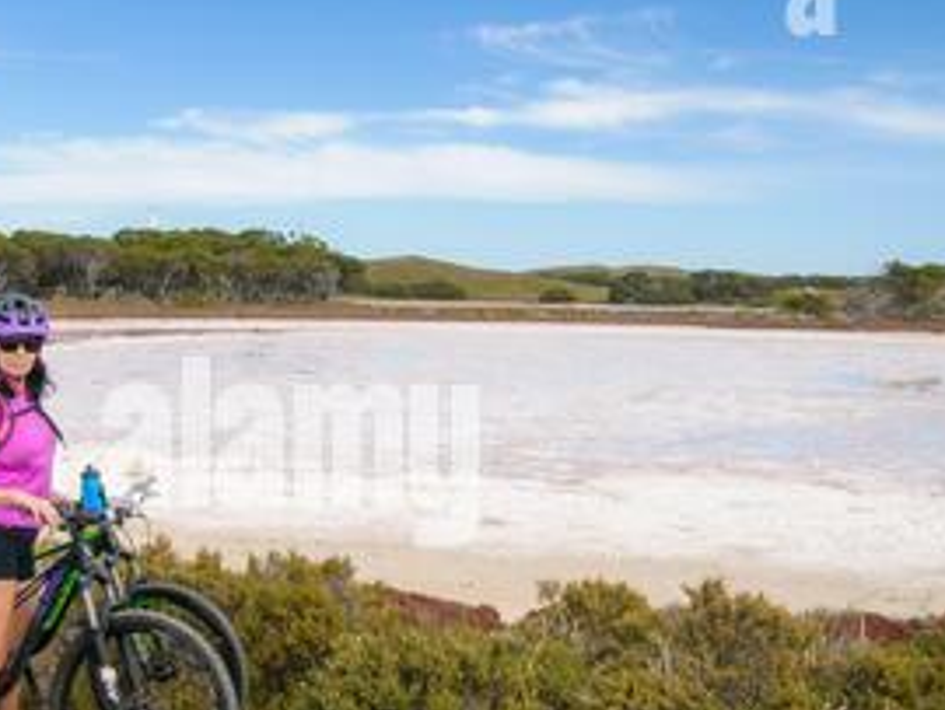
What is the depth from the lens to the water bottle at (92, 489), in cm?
562.1
